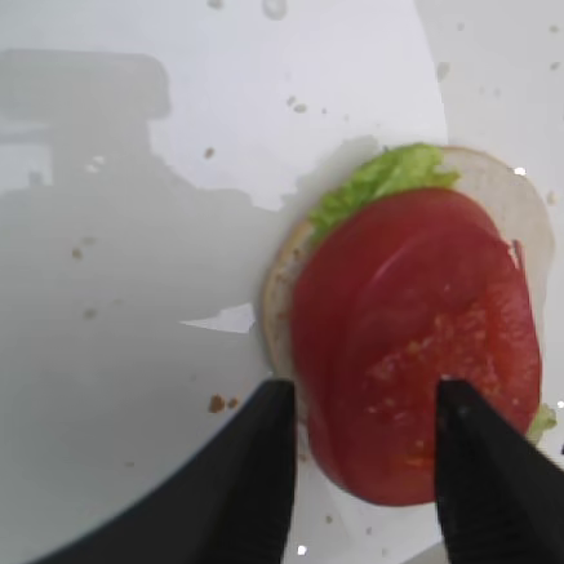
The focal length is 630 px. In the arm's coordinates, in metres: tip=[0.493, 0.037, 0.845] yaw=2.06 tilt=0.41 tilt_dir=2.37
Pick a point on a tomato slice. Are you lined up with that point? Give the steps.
Tomato slice: at (411, 297)
Going straight down, the gripper lands at: (317, 369)
Error right in the picture ≈ 0.022 m
Error up in the picture ≈ 0.016 m
Picture right, in the arm's axes = (cos(yaw), sin(yaw)) = (cos(2.06), sin(2.06)) = (-0.470, 0.883)
Picture up, in the arm's axes = (-sin(yaw), cos(yaw)) = (-0.883, -0.470)
Move = error right · picture right + error up · picture up = 0.022 · (-0.470, 0.883) + 0.016 · (-0.883, -0.470) = (-0.024, 0.012) m
New position = tip + move = (0.493, 0.037) + (-0.024, 0.012) = (0.469, 0.049) m
Distance to move = √((-0.024)² + 0.012²) = 0.027 m
Lined up (within 0.02 m)? 0.027 ≥ 0.02, so no
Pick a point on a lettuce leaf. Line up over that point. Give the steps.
Lettuce leaf: at (405, 168)
Going straight down, the gripper lands at: (317, 369)
Error right in the picture ≈ 0.028 m
Error up in the picture ≈ 0.045 m
Picture right, in the arm's axes = (cos(yaw), sin(yaw)) = (cos(2.06), sin(2.06)) = (-0.470, 0.883)
Picture up, in the arm's axes = (-sin(yaw), cos(yaw)) = (-0.883, -0.470)
Move = error right · picture right + error up · picture up = 0.028 · (-0.470, 0.883) + 0.045 · (-0.883, -0.470) = (-0.053, 0.004) m
New position = tip + move = (0.493, 0.037) + (-0.053, 0.004) = (0.440, 0.041) m
Distance to move = √((-0.053)² + 0.004²) = 0.053 m
Already lined up (within 0.02 m)? 0.053 ≥ 0.02, so no
